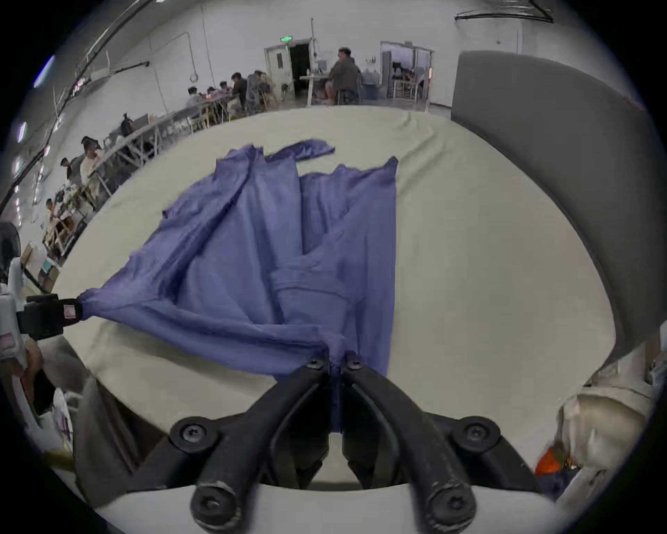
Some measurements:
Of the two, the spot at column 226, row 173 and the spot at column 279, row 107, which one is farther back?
the spot at column 279, row 107
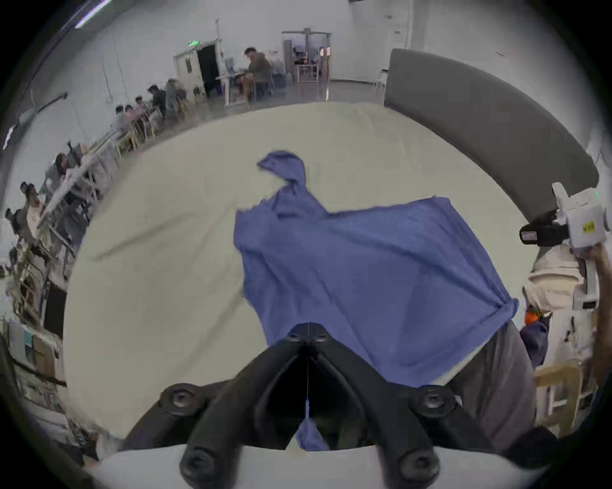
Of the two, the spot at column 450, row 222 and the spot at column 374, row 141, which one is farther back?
the spot at column 374, row 141
